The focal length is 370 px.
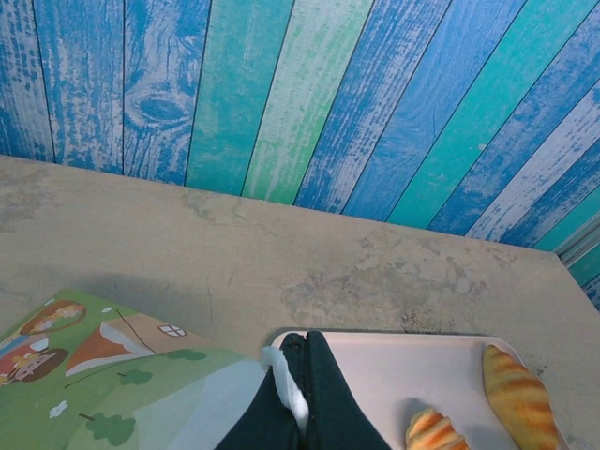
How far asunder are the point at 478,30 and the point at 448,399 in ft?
1.595

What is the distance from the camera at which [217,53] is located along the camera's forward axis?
472mm

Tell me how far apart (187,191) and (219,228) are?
0.291 ft

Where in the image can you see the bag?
(123, 395)

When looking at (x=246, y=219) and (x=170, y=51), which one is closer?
(x=170, y=51)

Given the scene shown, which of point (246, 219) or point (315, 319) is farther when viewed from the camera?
point (246, 219)

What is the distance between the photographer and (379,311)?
20.82 inches

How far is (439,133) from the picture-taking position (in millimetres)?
593

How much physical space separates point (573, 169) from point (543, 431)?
0.479m

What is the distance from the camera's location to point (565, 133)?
0.616 meters

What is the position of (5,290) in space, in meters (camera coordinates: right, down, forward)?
(-0.316, 0.069, 0.385)

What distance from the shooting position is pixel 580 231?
2.603ft

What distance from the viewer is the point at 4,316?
1.206 ft

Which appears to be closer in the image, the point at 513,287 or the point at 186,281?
the point at 186,281

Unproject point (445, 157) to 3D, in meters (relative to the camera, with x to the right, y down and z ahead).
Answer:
(0.248, -0.116, 0.627)

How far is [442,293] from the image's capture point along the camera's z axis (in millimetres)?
597

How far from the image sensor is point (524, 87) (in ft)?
1.807

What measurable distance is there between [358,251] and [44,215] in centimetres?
44.9
